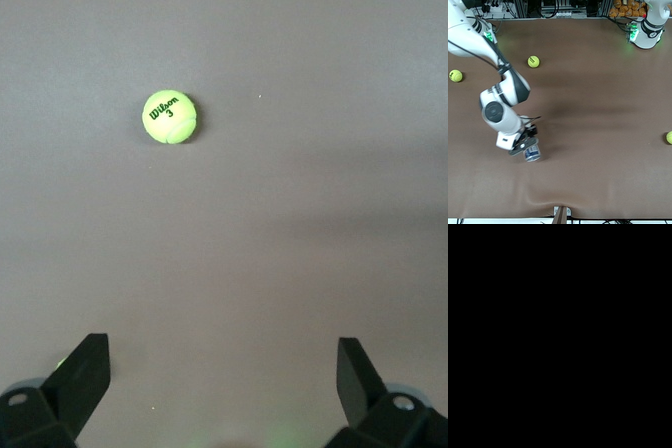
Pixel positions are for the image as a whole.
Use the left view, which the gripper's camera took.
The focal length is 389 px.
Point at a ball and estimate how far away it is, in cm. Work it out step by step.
Location: (170, 117)
Opposite edges: (142, 116), (196, 116)
Apparent size = 196 - 142 = 54 px
Actual size ≈ 6.7 cm
Distance from the camera = focal length × actual size / apparent size = 389 × 6.7 / 54 = 48.3 cm
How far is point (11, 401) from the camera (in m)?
0.103
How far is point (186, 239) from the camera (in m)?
0.576
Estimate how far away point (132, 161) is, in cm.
54.9
